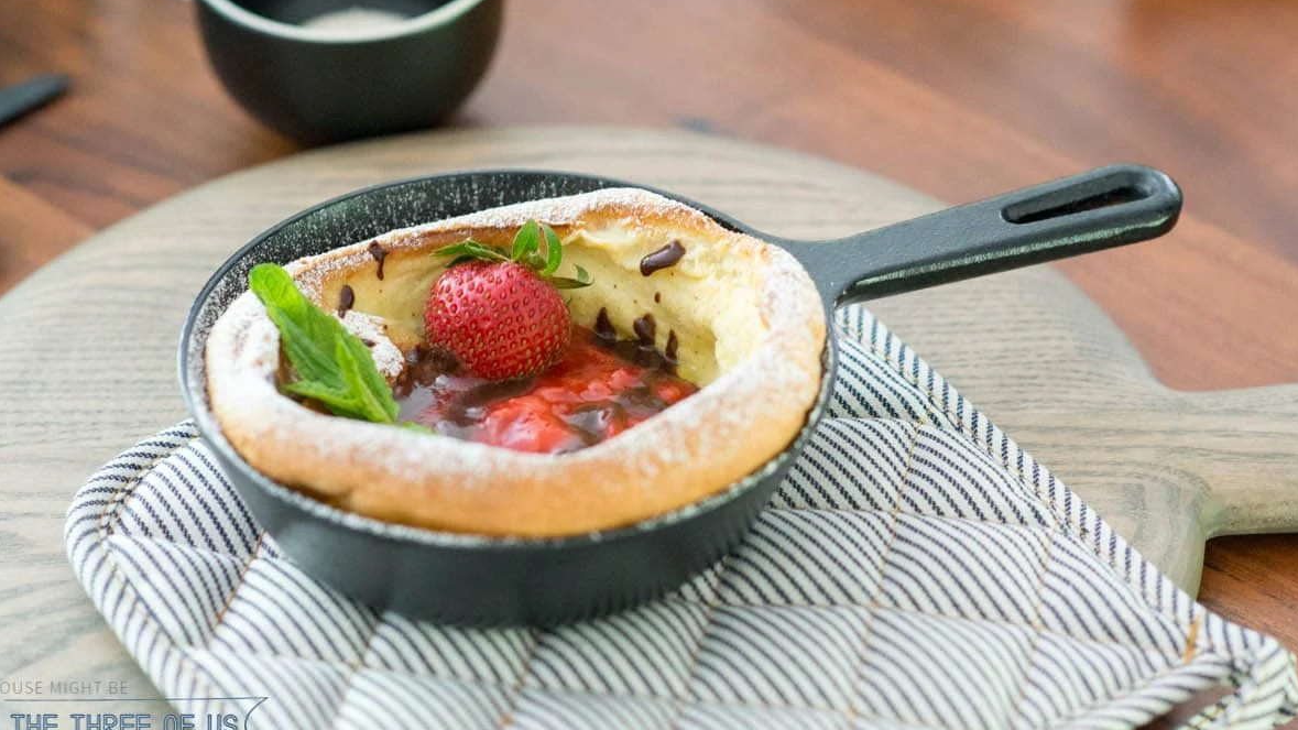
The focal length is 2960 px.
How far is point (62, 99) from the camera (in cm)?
97.0
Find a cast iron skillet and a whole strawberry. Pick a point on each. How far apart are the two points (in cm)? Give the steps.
Cast iron skillet: at (680, 532), depth ≈ 68.5 cm
Whole strawberry: at (502, 305), depth ≈ 74.1 cm
Gap across the image ≈ 6.7 cm
Depth gap = 74.1 - 68.5 = 5.6 cm
Distance = √(gap across the image² + depth gap²) = √(6.7² + 5.6²) = 8.7 cm
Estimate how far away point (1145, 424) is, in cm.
79.1
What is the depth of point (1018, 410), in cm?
79.9
